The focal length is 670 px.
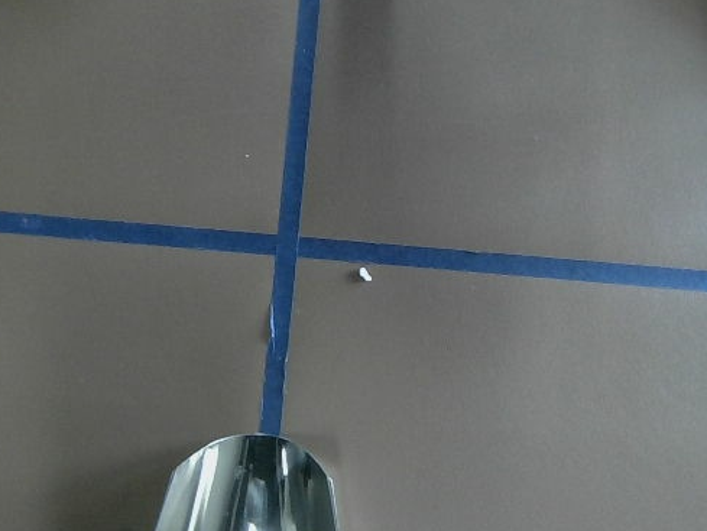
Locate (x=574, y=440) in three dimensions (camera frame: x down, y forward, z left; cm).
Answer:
(8.4, 31.7, -10.7)

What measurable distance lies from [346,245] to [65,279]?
133 mm

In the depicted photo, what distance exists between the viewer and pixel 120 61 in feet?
1.075

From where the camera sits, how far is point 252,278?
1.052 feet

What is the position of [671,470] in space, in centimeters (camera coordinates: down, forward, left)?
(9.9, 31.6, -15.4)

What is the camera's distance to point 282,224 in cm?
32.3

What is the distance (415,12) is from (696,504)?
0.275m

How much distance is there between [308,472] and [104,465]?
9.6 cm

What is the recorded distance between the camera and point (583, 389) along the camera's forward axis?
318 mm

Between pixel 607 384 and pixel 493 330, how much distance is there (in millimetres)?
61

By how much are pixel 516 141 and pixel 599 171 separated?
0.142 feet

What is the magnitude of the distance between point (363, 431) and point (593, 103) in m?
0.196

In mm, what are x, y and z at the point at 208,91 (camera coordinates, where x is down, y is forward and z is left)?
(-83, 327, 69)

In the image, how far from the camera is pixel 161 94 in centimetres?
32.7

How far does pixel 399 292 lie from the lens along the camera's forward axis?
321 millimetres

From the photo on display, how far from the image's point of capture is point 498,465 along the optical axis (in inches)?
12.41

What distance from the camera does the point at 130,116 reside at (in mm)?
326

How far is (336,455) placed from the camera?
31.5cm
